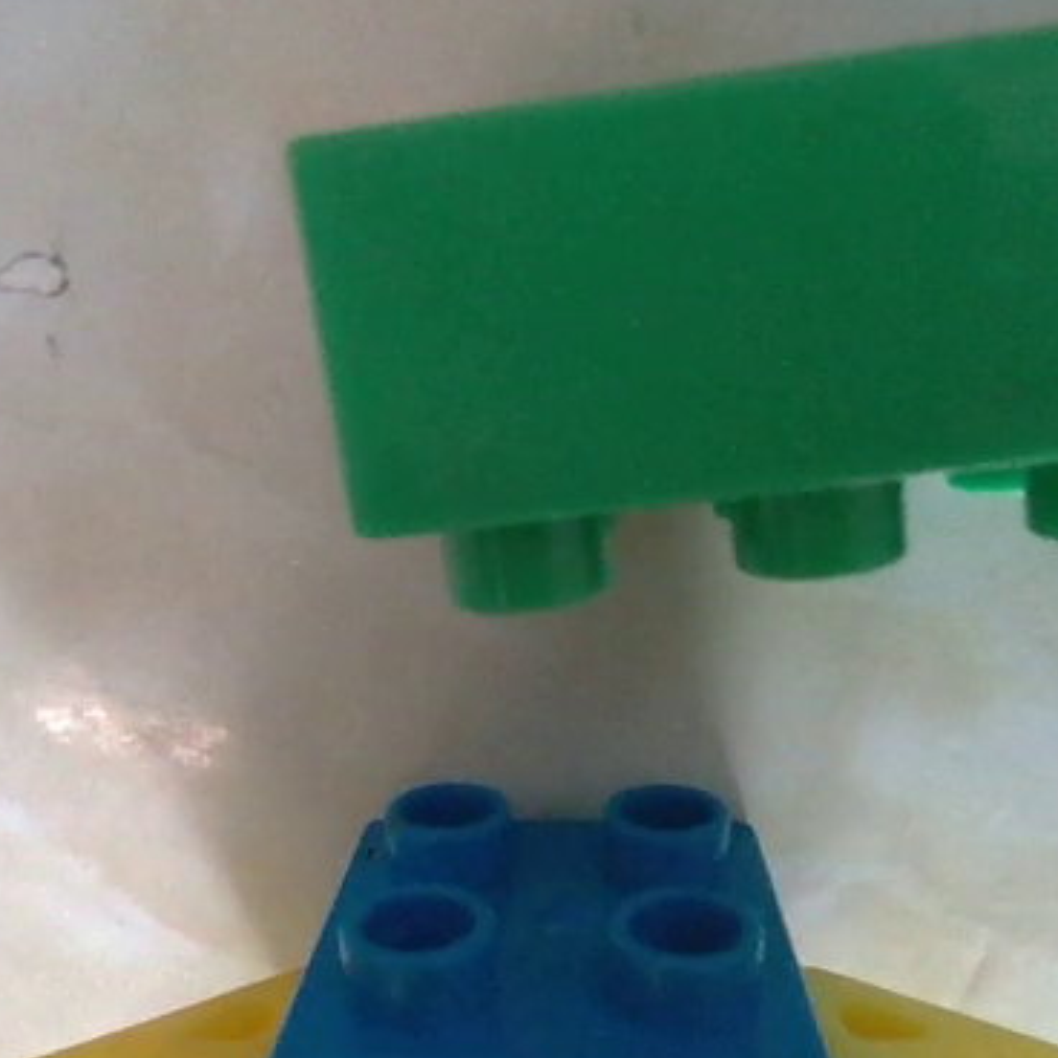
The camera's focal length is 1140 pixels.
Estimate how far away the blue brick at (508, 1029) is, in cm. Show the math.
Actual size: about 3.2 cm
Edges: (286, 1029), (815, 1029)
Size in pixels = 815 - 286 = 529 px
Distance = focal length * actual size / size in pixels = 1140 * 3.2 / 529 = 6.9 cm
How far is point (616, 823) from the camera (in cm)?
8.4
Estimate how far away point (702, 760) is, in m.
0.090
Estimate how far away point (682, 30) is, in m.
0.077
